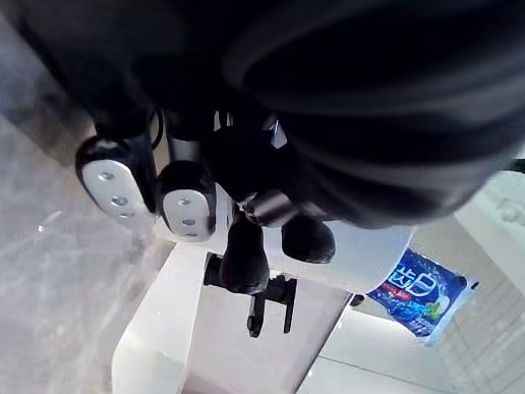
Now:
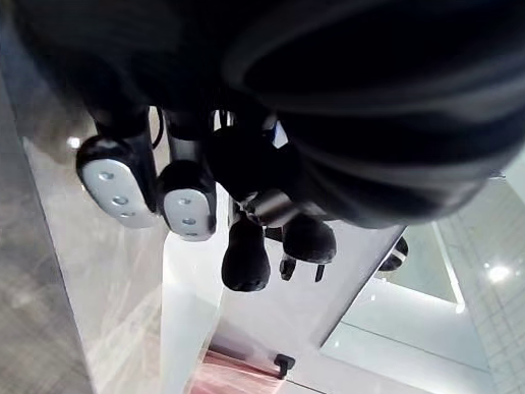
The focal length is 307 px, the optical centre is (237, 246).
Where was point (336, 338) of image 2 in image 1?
[308, 379]
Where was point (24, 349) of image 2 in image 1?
out of view
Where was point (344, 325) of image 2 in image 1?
[315, 365]
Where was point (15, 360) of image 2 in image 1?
out of view
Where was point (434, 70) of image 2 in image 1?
on the gripper
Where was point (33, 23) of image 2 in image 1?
on the gripper
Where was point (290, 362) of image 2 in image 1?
out of view
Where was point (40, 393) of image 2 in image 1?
out of view
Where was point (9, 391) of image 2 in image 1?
out of view
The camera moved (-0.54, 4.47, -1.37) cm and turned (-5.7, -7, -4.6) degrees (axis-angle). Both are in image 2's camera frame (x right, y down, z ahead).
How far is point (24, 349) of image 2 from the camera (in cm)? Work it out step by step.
In image 1: out of view, so can't triangulate
Depth by eye ≈ 14.3 cm
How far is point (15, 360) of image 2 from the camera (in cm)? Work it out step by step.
In image 1: out of view, so can't triangulate
Depth by eye ≈ 15.2 cm
